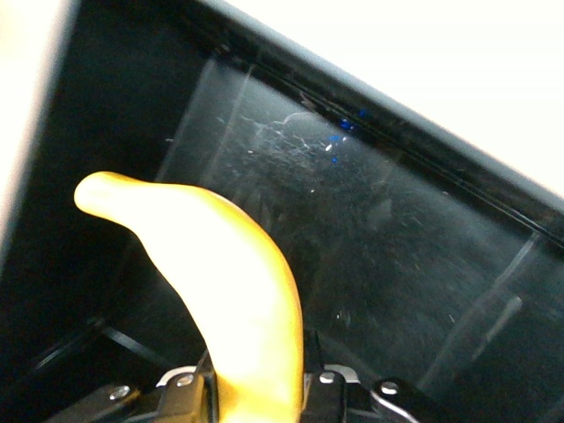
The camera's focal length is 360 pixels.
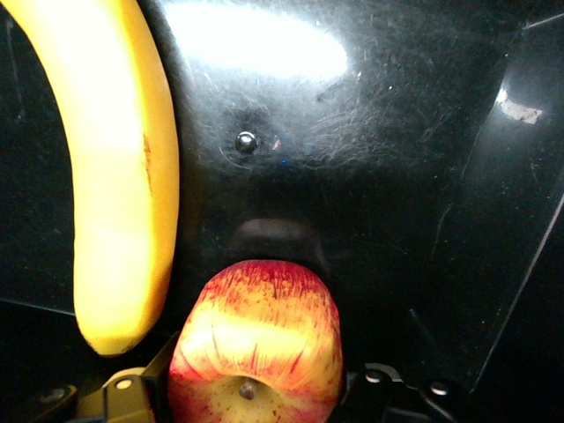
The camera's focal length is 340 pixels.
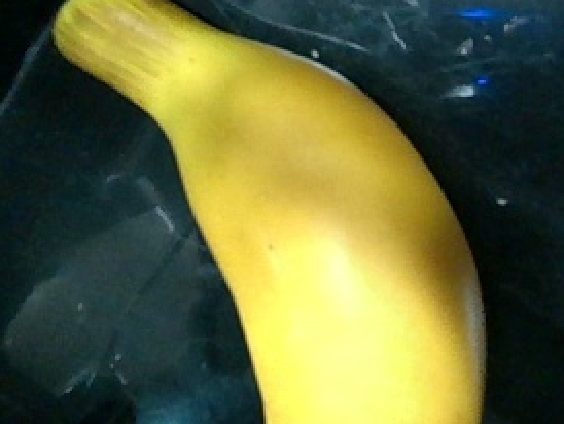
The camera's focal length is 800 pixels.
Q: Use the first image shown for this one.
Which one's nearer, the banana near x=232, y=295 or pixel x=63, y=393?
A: the banana near x=232, y=295
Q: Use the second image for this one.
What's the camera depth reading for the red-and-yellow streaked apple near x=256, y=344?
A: 4 in
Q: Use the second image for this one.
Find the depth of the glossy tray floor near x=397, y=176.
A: 6 in
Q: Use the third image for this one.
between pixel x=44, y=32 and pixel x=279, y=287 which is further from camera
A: pixel x=44, y=32
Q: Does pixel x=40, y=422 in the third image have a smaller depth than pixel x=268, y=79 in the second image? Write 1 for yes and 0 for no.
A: 0
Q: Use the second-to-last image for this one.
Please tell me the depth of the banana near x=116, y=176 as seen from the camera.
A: 5 in
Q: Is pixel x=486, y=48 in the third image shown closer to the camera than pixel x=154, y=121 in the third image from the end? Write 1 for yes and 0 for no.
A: 1
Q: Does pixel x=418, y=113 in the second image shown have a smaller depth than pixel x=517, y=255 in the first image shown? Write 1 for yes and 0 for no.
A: 1
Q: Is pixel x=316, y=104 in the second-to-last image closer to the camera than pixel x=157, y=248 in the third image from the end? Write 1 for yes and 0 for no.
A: 0
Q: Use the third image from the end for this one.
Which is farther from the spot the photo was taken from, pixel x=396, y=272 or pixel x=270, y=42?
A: pixel x=396, y=272
